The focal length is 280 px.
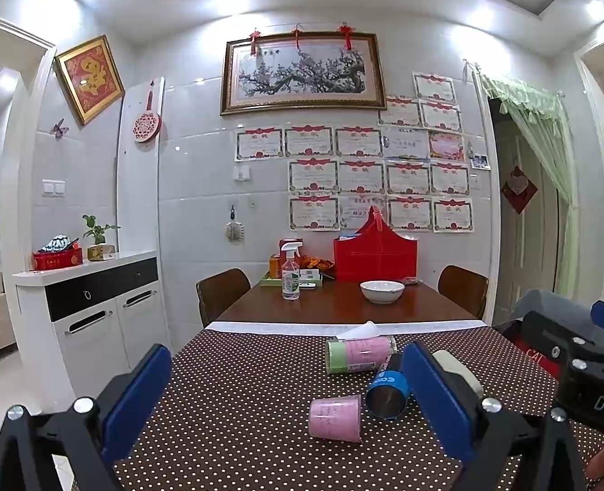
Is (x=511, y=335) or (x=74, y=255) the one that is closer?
(x=511, y=335)

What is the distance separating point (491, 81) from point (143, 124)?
7.795ft

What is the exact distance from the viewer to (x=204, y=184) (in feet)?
5.232

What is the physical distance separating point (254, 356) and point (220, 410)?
20.9cm

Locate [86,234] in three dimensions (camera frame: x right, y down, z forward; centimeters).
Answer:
(-120.5, -8.8, 123.7)

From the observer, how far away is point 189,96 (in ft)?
5.106

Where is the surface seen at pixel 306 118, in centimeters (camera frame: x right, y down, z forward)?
(3.4, -74.0, 152.2)

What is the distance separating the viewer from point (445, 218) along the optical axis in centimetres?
150.4

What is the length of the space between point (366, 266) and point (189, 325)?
1.166 meters

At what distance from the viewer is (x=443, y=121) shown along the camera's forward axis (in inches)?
57.33

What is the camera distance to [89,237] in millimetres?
1303

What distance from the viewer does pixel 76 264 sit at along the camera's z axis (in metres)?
0.990

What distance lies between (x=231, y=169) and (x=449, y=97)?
1.458 meters

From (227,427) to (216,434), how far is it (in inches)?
0.85

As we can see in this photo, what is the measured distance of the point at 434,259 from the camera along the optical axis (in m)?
1.526

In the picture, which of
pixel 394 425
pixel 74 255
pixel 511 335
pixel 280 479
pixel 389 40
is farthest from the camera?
pixel 389 40

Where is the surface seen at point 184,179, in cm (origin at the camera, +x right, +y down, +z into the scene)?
(-71.9, -41.7, 160.2)

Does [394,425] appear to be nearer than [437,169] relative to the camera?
Yes

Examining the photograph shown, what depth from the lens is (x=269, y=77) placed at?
150.4 cm

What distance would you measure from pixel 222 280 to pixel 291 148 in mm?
844

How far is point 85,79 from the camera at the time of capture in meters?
1.135

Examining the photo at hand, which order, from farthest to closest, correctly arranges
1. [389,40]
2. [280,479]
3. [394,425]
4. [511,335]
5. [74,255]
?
[389,40], [74,255], [511,335], [394,425], [280,479]

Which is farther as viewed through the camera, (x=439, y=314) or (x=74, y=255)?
(x=74, y=255)
